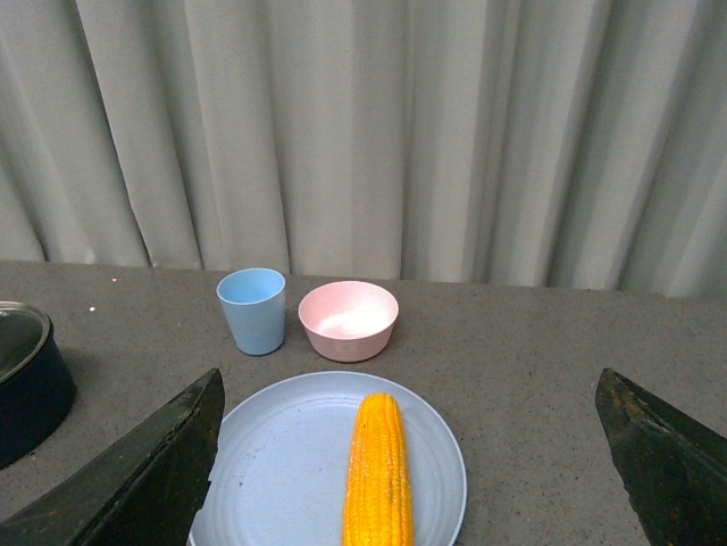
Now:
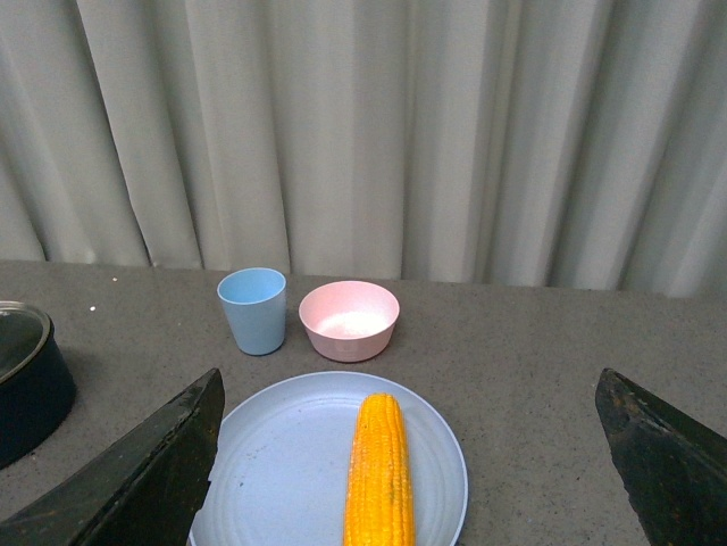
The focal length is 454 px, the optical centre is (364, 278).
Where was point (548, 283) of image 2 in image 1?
[547, 283]
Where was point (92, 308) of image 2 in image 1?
[91, 309]
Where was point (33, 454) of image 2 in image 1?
[33, 454]
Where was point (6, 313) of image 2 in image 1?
[5, 313]
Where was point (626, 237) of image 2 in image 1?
[625, 237]
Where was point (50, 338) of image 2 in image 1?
[50, 338]
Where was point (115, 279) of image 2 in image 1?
[114, 279]
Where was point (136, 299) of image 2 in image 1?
[136, 300]
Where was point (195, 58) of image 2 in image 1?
[195, 59]
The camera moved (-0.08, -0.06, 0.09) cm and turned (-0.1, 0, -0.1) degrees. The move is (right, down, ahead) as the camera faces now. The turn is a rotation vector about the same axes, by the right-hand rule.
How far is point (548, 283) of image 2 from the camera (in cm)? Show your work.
Match in image 1: (547, 283)
Lens distortion: small
With the camera's turn undone = (547, 283) rotated by (0.1, 0, 0.1) degrees = (547, 283)
Parallax in x = 547 - 548 = -1 px, too small to triangulate
Estimated depth ~ 71.0 cm
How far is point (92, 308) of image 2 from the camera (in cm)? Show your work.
Match in image 1: (91, 309)
Lens distortion: small
With the camera's turn undone = (91, 309) rotated by (0.1, 0, 0.1) degrees = (91, 308)
Parallax in x = 91 - 92 = -1 px, too small to triangulate
Estimated depth ~ 62.6 cm
